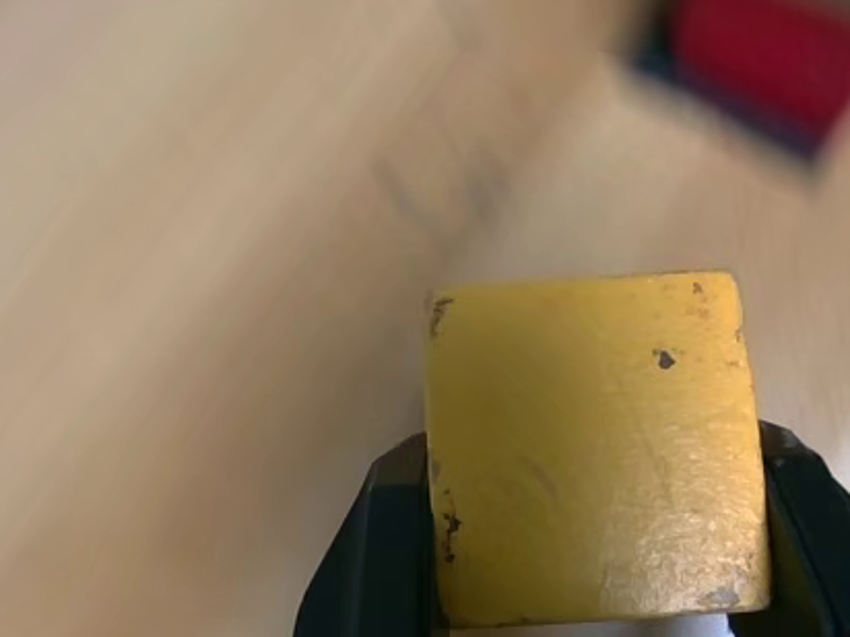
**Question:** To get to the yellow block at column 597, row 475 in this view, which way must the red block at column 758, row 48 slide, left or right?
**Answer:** left

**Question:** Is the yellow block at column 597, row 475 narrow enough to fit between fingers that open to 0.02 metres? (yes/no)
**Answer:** No

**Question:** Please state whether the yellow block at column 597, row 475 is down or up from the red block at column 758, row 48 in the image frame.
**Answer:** down

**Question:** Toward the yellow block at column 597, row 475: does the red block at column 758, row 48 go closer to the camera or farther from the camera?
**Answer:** closer

